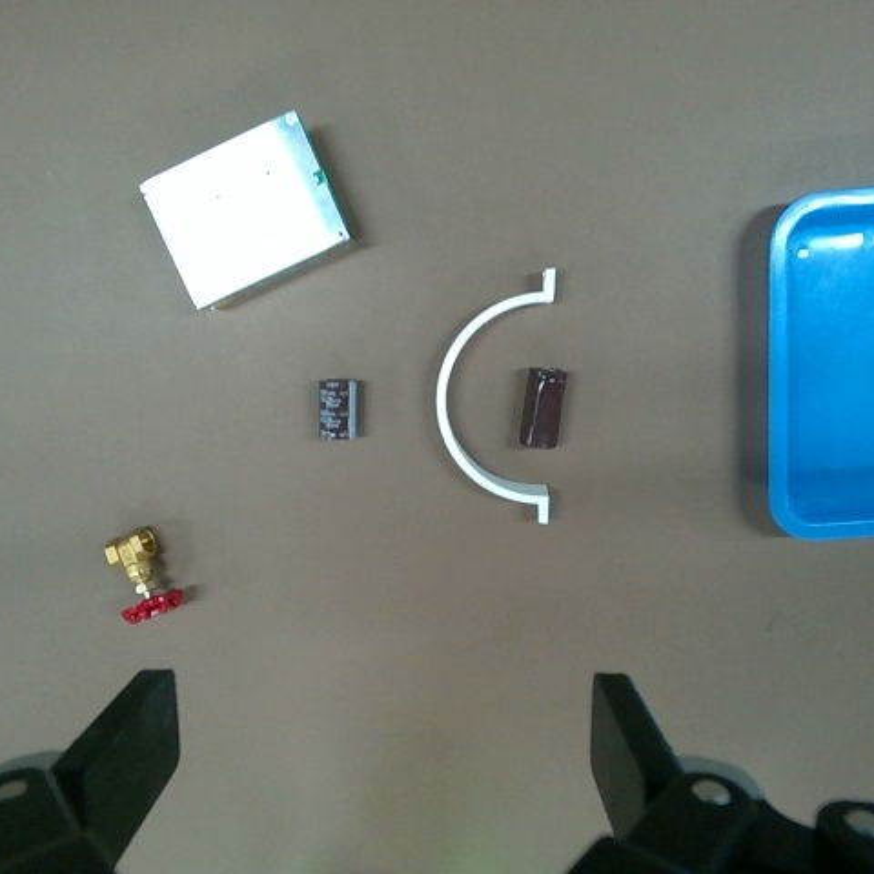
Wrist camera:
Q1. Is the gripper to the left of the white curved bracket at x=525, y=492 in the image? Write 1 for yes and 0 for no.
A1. 1

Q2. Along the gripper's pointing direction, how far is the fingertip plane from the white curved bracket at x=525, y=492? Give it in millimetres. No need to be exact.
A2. 403 millimetres

